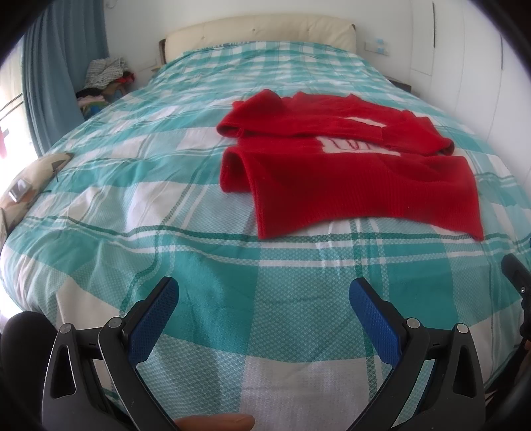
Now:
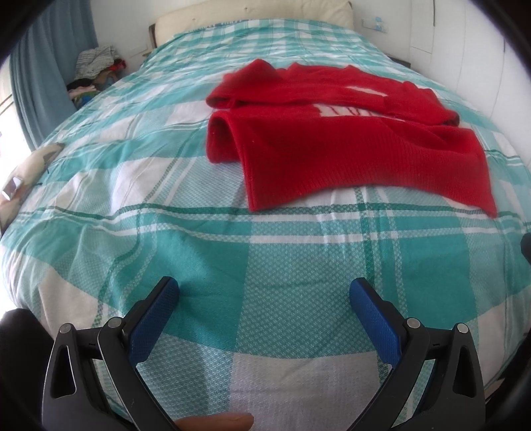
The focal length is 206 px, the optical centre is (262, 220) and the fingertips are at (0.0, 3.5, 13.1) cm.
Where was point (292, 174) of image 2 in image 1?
[296, 207]
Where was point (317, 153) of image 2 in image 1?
[319, 189]
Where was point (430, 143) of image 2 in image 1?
[422, 175]
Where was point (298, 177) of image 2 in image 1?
[302, 210]
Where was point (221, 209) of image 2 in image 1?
[233, 236]
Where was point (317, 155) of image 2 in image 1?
[318, 191]
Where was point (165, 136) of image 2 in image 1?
[178, 161]
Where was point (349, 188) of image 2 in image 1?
[345, 220]
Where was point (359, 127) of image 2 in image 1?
[356, 163]
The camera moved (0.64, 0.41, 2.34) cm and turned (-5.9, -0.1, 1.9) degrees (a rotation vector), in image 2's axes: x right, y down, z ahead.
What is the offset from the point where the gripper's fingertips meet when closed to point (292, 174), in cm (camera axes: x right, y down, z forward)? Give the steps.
In image 1: (296, 207)
Lens distortion: too large to triangulate
Depth ≈ 14.4 cm
Right of the camera = (x − centre x) × depth ÷ focal length = (292 − 262) × 14.4 ÷ 206 = 2.1 cm
Down from the camera = (y − centre y) × depth ÷ focal length = (174 − 220) × 14.4 ÷ 206 = -3.2 cm
Offset = (right, down, depth) − fingertips = (2.1, -3.2, 14.4) − (0.0, 3.5, 13.1) = (2.1, -6.7, 1.3) cm
Between the fingers? no
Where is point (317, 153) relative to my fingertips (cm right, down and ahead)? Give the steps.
In image 1: (319, 189)
Lens distortion: too large to triangulate
Depth ≈ 15.0 cm
Right of the camera ≈ 4.3 cm
Down from the camera ≈ -5.2 cm
Offset = (right, down, depth) − fingertips = (4.3, -5.2, 15.0) − (0.0, 3.5, 13.1) = (4.3, -8.7, 1.9) cm
Between the fingers? no
